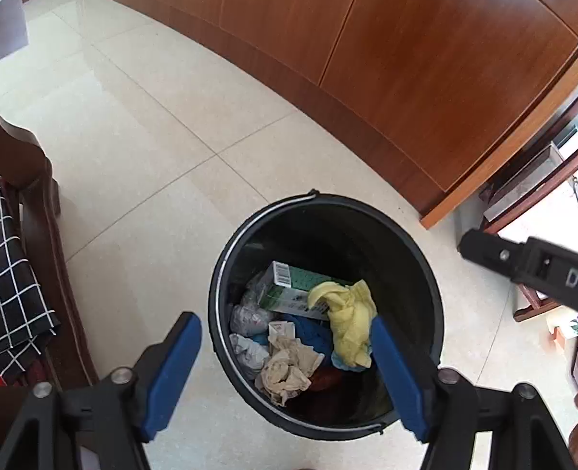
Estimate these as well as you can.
- What's the distance from my viewpoint to the bucket at <412, 249>? Use cm. Leave out the unit. Write 'missing' for anything that's not in the picture.
= 31.3
- I want to know how far the spot at <98, 262> is from the spot at <137, 252>. Use cm. Leave out the unit.
= 7.8
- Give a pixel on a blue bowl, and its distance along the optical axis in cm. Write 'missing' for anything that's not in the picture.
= missing
